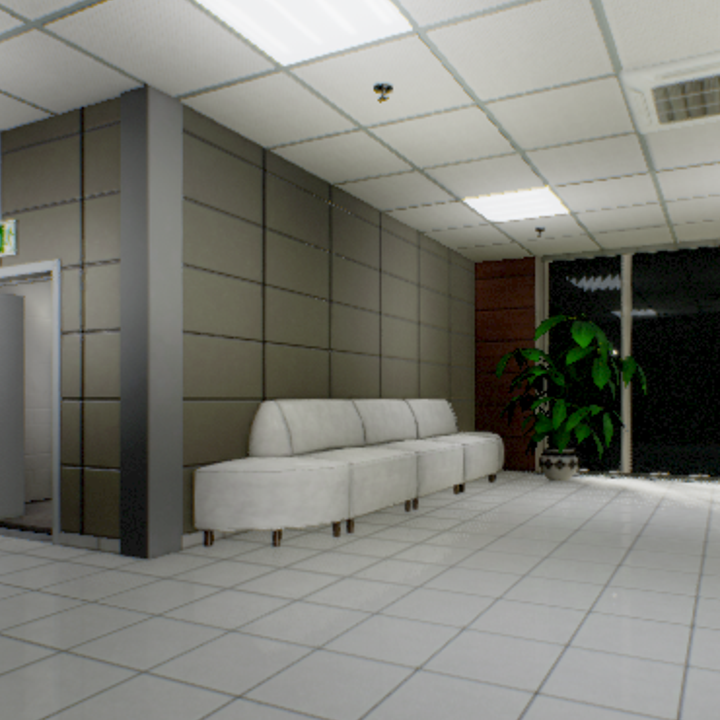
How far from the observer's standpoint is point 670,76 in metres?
4.00

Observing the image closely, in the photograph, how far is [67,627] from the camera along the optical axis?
3.16 metres

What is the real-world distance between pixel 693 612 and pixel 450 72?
12.0 ft

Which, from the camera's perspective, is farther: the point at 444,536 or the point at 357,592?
the point at 444,536

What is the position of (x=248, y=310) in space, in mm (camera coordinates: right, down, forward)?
(-902, -400, 5441)

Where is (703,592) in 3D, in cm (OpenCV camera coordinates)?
(198, 134, 328)

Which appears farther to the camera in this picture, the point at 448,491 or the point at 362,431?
the point at 448,491

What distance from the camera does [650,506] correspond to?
6.01 metres

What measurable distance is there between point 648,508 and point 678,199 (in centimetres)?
338

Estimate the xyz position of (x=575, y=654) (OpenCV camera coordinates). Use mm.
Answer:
(940, 1285, 2537)

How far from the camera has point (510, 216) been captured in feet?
24.3

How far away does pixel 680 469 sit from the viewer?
27.0ft

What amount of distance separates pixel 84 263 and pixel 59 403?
1.08 meters

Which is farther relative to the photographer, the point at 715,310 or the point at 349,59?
the point at 715,310

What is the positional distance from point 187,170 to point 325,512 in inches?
110

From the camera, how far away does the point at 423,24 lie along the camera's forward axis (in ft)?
12.2

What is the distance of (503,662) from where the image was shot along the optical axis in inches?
98.4

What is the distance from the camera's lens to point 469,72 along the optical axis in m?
4.23

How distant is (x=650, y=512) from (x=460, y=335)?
14.0 ft

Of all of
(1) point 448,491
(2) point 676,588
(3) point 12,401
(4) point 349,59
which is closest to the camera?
(2) point 676,588

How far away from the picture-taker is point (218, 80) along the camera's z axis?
179 inches

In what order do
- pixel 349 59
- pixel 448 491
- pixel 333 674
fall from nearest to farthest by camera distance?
pixel 333 674, pixel 349 59, pixel 448 491

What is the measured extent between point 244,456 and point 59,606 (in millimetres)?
2008
